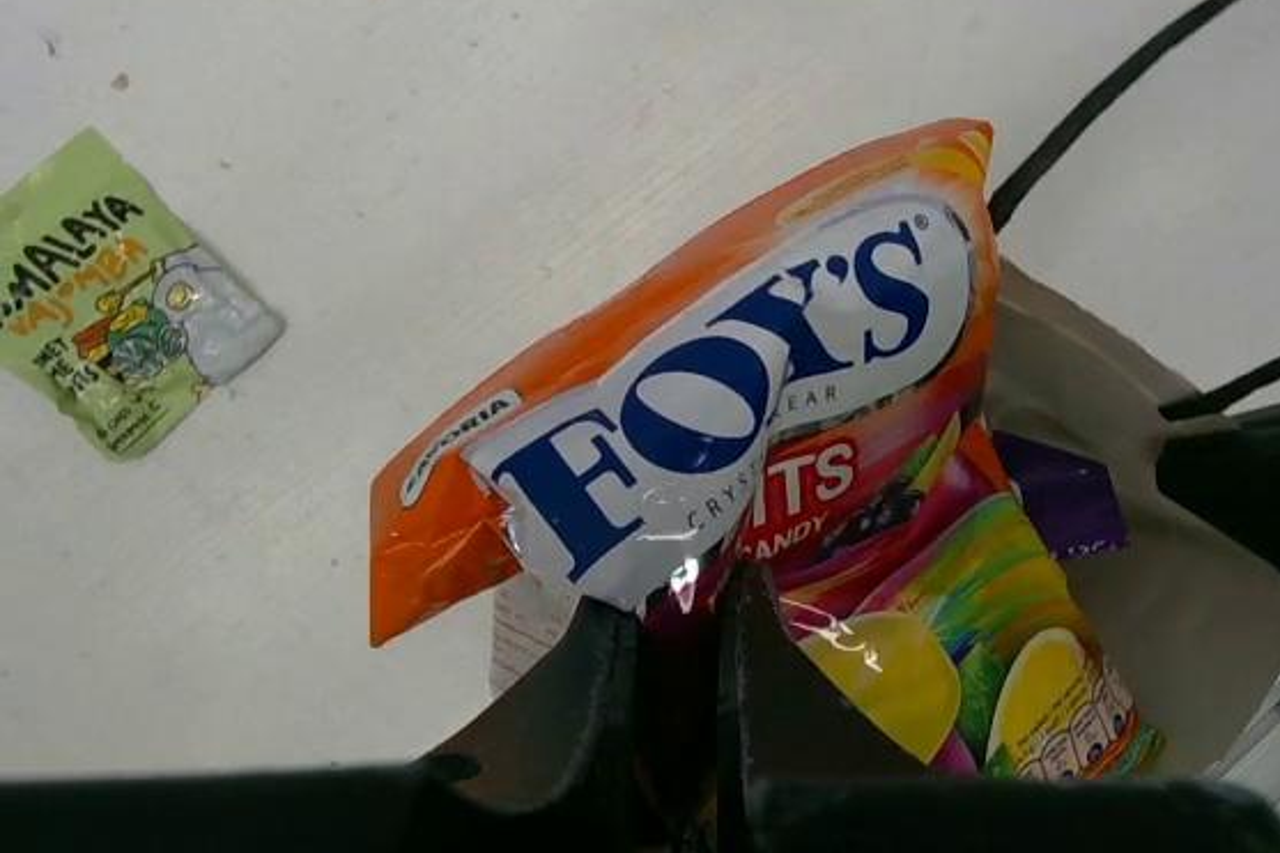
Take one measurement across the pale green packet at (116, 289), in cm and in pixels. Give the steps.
True size ≈ 8.1 cm
Edge pixels: (23, 379), (182, 226)
Size in pixels = √((182 - 23)² + (379 - 226)²) = 221 px
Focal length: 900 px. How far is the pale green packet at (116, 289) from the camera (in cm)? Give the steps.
Depth = focal length × true size / size in pixels = 900 × 8.1 / 221 = 33.0 cm
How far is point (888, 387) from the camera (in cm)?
14.7
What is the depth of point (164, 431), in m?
0.348
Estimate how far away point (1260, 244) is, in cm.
40.1
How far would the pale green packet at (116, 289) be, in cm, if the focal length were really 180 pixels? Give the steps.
Depth = focal length × true size / size in pixels = 180 × 8.1 / 221 = 6.6 cm
